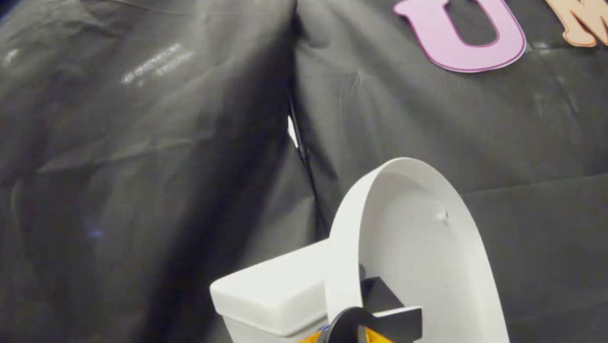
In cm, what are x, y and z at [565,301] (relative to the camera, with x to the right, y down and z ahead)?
(59.6, 31.3, 38.3)

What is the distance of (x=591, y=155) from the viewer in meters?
0.389

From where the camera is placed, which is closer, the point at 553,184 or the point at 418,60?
the point at 553,184

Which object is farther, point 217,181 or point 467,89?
point 467,89

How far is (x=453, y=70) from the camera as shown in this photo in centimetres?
55.9

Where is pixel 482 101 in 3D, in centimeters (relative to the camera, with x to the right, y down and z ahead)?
(37.5, -19.7, 52.8)

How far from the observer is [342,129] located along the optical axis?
0.675 meters

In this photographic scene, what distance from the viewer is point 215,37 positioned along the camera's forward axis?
21.37 inches

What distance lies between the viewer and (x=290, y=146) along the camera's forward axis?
0.663 m

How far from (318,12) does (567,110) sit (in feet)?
2.345

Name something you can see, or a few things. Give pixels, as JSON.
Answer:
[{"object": "tank", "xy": [269, 298]}, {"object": "white toilet lid", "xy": [422, 263]}, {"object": "black handle", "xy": [392, 317]}]

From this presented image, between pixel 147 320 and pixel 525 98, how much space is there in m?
0.838

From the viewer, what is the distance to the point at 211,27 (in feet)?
1.787

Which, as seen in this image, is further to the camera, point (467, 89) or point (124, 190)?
point (467, 89)

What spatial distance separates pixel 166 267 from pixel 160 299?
0.177ft

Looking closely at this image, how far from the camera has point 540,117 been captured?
0.458 metres

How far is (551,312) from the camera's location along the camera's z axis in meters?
0.397

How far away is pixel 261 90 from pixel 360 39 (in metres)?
0.312
